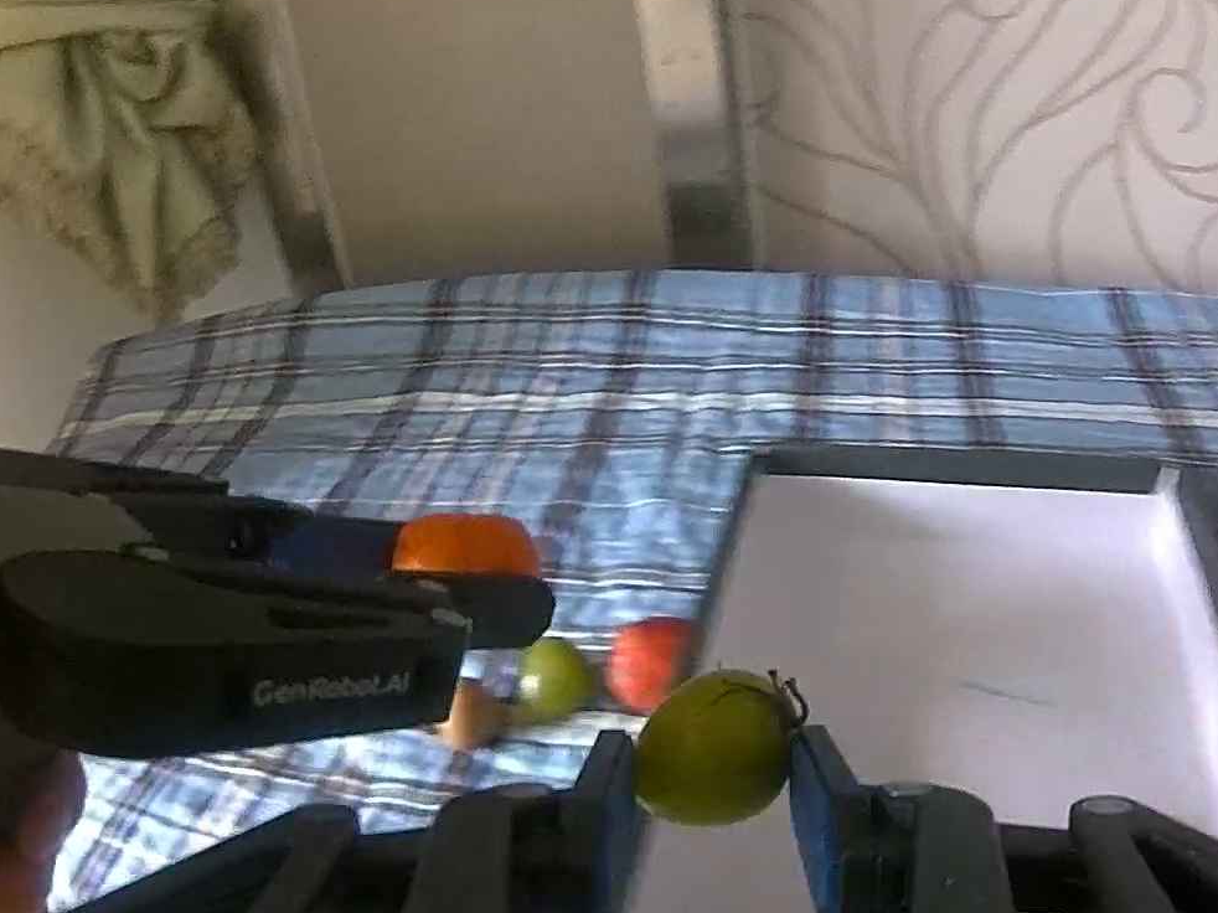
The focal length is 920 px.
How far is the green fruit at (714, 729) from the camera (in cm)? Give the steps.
Physical size ≈ 2.4 cm
Edges: (706, 825), (719, 671)
Size in the image = √((719 − 706)² + (825 − 671)²) = 155 px
Distance from the camera = focal length × physical size / size in the image = 920 × 2.4 / 155 = 14.2 cm
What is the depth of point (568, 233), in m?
0.659
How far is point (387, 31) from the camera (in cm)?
57.9
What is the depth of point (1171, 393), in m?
0.445
